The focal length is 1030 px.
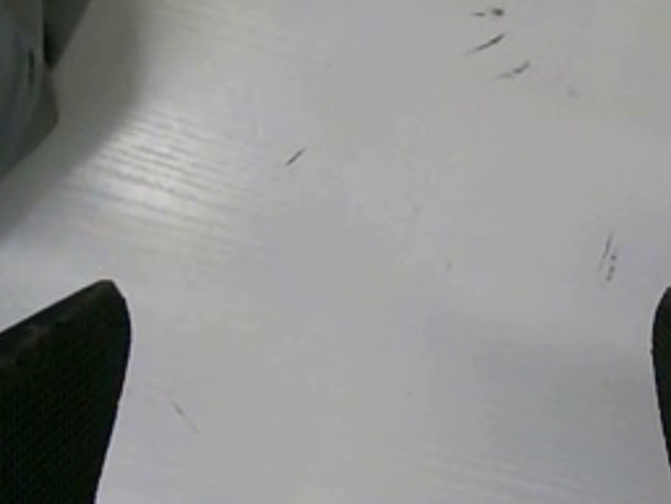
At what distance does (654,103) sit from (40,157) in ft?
0.72

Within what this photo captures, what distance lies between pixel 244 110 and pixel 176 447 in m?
0.12

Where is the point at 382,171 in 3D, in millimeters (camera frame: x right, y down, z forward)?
(17, -29, 367)

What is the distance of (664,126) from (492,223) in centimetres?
7.2

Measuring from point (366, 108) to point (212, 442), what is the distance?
130 mm

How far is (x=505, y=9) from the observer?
36.3 cm

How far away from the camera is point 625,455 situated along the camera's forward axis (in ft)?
1.20

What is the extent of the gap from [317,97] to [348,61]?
0.02 metres

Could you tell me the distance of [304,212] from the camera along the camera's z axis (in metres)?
0.37

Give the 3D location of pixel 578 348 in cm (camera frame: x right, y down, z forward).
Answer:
(8.7, 3.4, 36.5)

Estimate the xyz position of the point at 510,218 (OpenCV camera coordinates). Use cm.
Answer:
(6.3, -1.2, 36.5)

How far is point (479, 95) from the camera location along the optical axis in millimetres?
364

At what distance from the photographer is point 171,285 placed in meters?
0.37

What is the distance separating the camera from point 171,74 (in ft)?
1.21

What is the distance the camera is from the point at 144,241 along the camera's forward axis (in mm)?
371

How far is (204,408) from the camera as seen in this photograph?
0.37 m

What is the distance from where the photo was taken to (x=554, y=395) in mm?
366

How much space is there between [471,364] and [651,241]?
79mm
